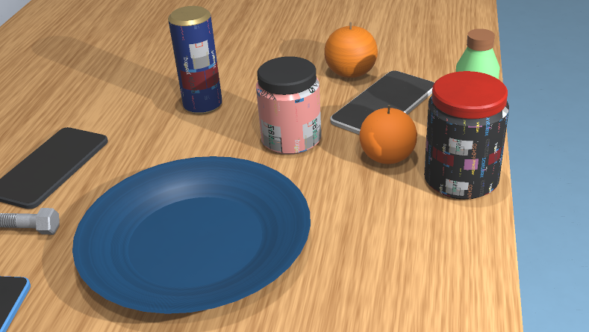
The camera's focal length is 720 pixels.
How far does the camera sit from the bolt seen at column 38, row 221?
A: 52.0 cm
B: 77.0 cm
B: 77.0 cm

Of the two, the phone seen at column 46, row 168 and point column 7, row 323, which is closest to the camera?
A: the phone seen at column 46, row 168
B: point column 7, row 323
B: point column 7, row 323

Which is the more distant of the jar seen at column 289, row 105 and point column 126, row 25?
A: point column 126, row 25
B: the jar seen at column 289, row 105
A: point column 126, row 25

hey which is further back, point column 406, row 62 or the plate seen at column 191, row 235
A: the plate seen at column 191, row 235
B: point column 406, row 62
B: point column 406, row 62

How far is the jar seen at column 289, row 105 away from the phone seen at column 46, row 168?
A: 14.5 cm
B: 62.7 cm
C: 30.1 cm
C: 30.1 cm

